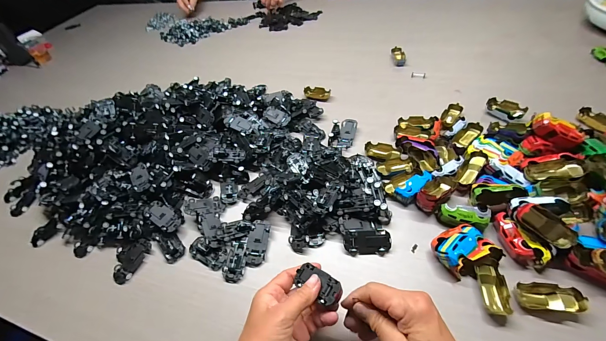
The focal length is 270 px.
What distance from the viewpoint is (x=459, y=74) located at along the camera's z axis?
1.970ft

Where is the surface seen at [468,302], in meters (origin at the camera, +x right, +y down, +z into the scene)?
(0.201, 0.160, 0.326)

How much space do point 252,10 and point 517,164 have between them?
0.978 m

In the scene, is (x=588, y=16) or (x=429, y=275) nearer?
(x=429, y=275)

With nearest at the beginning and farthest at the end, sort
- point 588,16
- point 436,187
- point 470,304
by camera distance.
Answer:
point 470,304 → point 436,187 → point 588,16

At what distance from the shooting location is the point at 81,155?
487mm

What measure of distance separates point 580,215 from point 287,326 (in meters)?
0.401

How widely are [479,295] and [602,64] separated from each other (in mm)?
628

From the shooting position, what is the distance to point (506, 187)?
0.366 metres

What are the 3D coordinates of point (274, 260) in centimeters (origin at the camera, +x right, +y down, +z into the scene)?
(-4.2, 13.2, 39.2)

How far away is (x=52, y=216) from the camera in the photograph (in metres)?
0.486

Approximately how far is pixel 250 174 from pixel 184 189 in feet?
0.403

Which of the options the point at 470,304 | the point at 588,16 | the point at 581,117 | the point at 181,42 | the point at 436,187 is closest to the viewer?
the point at 470,304

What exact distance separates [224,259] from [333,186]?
0.641 ft

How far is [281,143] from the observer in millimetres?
506

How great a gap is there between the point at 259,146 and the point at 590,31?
0.855 m

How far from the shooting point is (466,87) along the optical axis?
58.3 cm

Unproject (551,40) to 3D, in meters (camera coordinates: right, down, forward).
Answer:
(0.634, -0.332, 0.685)

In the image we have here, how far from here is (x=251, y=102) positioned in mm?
584

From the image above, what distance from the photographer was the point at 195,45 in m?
0.911

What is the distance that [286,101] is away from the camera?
1.946ft

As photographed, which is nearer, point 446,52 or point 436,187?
point 436,187

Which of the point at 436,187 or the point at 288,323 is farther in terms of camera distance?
the point at 436,187
